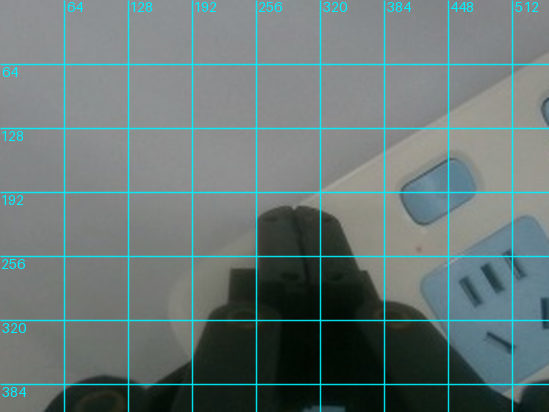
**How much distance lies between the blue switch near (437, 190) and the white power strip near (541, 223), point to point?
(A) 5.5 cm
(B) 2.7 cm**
(B) 2.7 cm

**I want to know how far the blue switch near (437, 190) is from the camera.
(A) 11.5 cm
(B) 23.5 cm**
(A) 11.5 cm

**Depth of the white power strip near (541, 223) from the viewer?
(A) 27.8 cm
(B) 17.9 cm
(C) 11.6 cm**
(C) 11.6 cm

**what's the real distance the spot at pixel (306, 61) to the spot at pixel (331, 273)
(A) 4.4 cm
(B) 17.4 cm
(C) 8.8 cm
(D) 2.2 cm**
(C) 8.8 cm

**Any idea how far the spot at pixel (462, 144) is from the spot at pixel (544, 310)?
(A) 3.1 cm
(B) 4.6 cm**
(B) 4.6 cm

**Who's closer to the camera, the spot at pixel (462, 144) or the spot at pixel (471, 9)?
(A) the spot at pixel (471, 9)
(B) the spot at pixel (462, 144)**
(B) the spot at pixel (462, 144)

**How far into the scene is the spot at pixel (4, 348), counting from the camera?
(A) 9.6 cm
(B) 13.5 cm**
(B) 13.5 cm

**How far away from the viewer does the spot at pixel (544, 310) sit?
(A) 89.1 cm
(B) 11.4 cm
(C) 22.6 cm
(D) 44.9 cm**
(B) 11.4 cm

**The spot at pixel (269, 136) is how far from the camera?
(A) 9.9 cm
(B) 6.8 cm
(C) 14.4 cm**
(C) 14.4 cm

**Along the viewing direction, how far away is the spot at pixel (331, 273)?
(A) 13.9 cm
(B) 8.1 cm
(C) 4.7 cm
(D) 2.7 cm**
(B) 8.1 cm

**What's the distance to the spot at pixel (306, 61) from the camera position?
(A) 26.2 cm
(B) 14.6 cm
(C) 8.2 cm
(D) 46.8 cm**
(B) 14.6 cm

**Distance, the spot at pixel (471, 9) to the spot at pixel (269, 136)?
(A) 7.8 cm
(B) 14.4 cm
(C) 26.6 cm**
(A) 7.8 cm

